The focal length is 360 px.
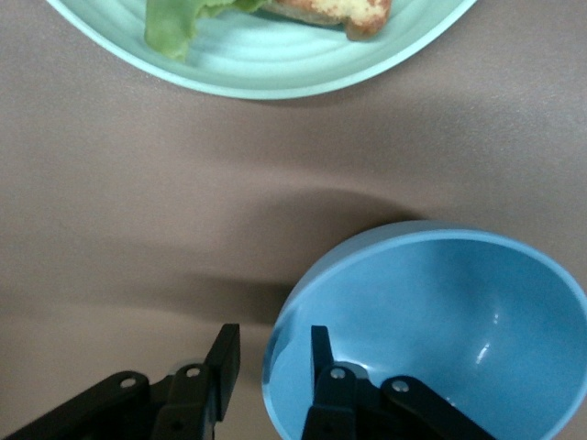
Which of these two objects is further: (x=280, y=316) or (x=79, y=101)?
(x=79, y=101)

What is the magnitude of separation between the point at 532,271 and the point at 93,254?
207mm

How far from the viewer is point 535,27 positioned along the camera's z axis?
0.149m

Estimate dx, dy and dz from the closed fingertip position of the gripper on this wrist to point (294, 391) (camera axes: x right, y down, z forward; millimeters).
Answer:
(10, 17, 3)

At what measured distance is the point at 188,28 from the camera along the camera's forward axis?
12.1cm

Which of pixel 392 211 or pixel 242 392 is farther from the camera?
pixel 242 392

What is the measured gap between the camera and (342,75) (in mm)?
132

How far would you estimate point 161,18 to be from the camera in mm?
120

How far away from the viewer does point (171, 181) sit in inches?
6.73

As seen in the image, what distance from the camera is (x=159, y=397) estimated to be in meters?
0.111

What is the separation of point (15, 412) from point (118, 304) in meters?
0.110

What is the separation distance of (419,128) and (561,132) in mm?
67

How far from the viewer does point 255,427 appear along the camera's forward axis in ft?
0.746

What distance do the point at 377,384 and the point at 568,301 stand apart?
0.352 feet

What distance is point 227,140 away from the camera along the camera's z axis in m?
0.164

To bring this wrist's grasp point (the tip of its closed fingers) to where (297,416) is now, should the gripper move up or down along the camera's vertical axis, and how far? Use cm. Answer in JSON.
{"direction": "down", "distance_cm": 2.7}

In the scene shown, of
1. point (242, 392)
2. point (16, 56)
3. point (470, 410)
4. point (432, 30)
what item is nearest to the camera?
point (432, 30)

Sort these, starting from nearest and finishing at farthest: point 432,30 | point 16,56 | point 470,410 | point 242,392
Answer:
point 432,30
point 16,56
point 470,410
point 242,392

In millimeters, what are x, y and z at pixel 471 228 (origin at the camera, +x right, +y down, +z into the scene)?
(63, 2, 127)

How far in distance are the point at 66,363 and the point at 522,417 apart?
24.6 cm

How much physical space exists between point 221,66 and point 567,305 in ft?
0.548

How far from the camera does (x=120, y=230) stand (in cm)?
18.0

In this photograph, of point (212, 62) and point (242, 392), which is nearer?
point (212, 62)

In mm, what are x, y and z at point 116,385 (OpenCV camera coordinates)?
(-55, 49, 107)

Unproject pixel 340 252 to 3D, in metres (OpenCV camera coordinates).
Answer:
(0.017, 0.011, 0.141)

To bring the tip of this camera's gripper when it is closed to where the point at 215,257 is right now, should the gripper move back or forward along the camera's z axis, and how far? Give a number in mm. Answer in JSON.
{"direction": "forward", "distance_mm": 21}

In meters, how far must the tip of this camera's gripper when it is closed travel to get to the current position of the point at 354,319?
0.054
